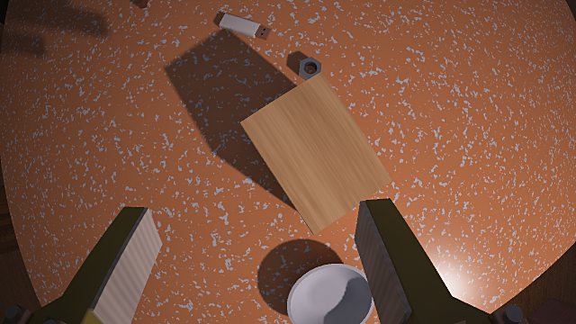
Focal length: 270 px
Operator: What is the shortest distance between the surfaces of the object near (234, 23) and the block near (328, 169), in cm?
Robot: Approx. 7.0 cm
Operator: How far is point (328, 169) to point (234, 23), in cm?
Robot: Approx. 16.8 cm
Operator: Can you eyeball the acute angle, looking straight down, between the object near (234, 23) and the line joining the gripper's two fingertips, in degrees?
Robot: Approx. 25°
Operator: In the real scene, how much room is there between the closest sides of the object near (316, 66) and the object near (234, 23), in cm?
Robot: Approx. 4.0 cm
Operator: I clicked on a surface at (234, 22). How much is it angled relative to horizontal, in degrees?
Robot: Approx. 2°
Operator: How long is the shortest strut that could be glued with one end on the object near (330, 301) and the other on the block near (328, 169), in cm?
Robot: Approx. 4.0 cm
